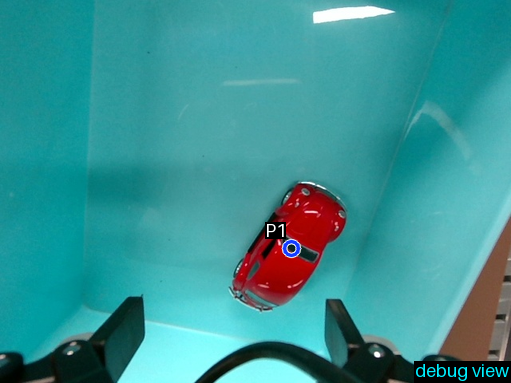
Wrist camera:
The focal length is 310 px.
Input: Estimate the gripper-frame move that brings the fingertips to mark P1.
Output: 0.035 m right, then 0.013 m up, then 0.059 m forward
